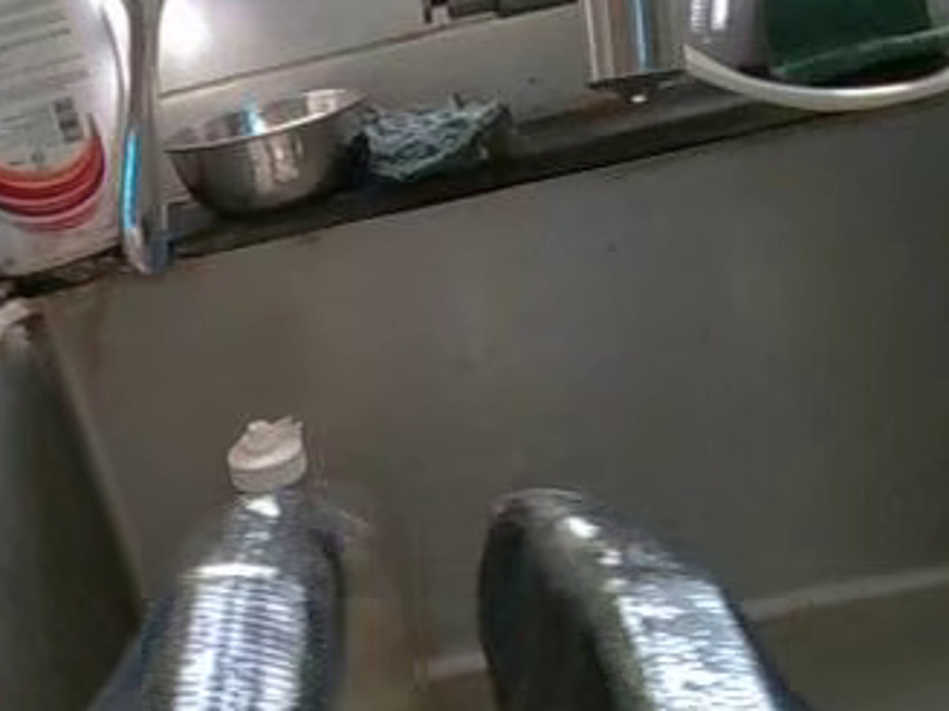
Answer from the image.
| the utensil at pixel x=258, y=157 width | 71 millimeters |
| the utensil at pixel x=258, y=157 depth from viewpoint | 448 millimeters |
